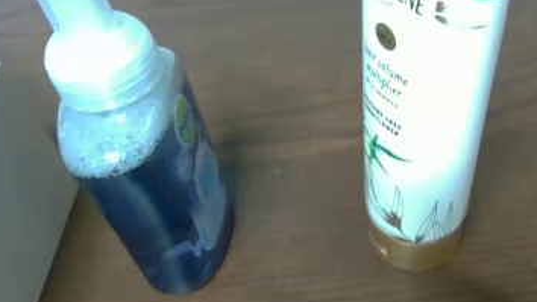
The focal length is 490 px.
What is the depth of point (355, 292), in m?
0.247
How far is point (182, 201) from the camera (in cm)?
21.9
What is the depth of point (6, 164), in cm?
24.5
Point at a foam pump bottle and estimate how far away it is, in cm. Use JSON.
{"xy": [132, 135], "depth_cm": 18.9}
